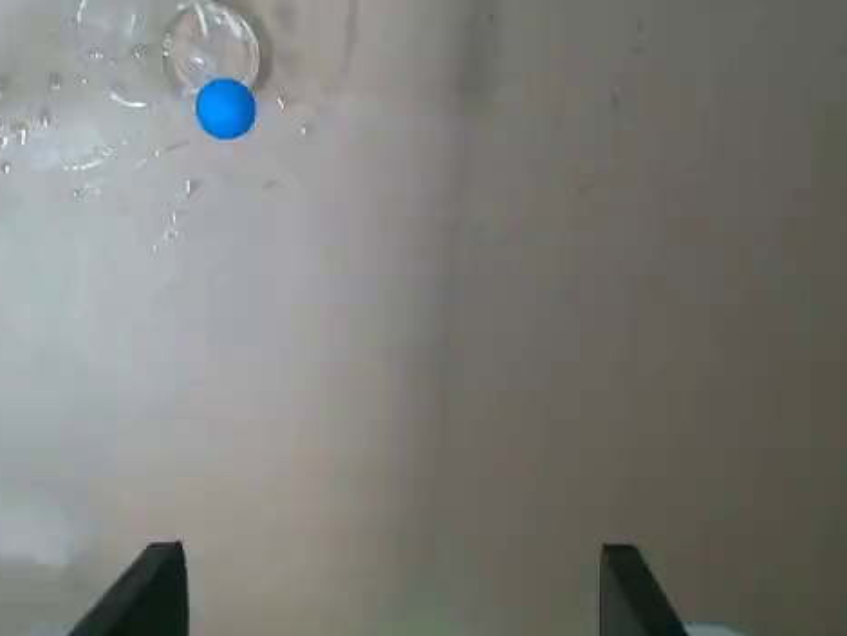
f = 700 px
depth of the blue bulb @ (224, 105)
0.390 m
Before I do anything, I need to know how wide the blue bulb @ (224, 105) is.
0.033 m
